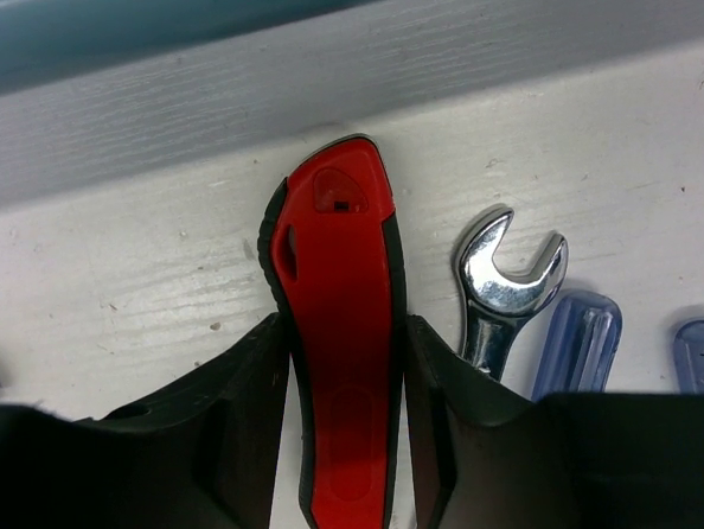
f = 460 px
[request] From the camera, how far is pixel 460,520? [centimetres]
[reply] 6.8
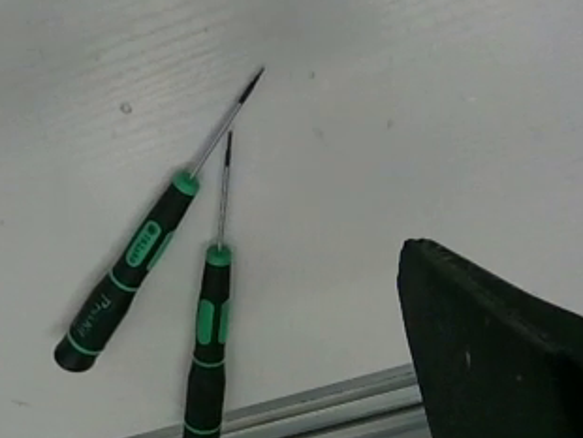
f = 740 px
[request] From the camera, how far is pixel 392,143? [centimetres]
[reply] 26.3
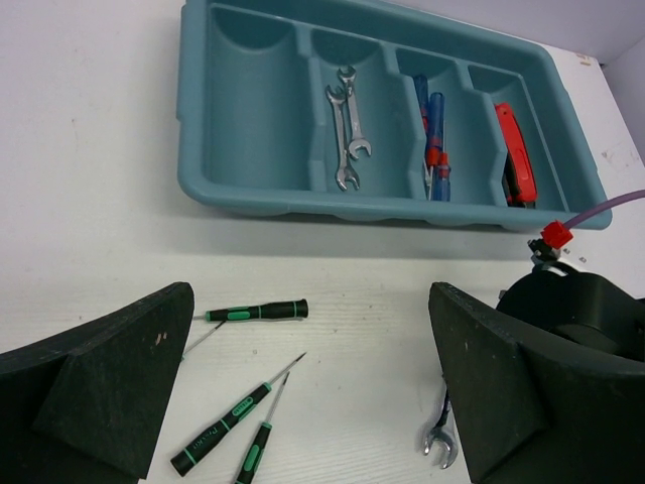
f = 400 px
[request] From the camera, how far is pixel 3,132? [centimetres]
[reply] 37.0
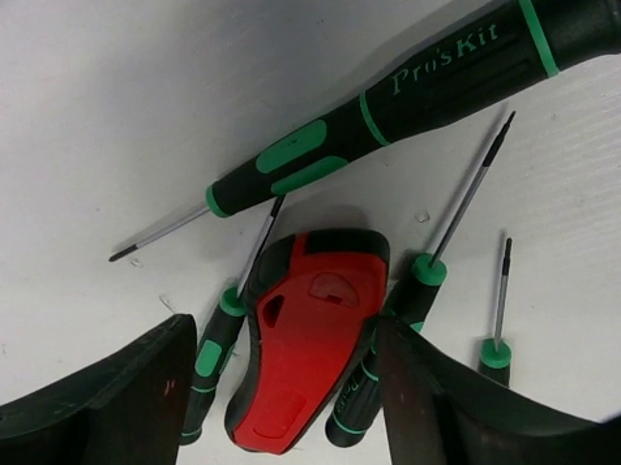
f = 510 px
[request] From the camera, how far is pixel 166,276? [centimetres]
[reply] 16.9
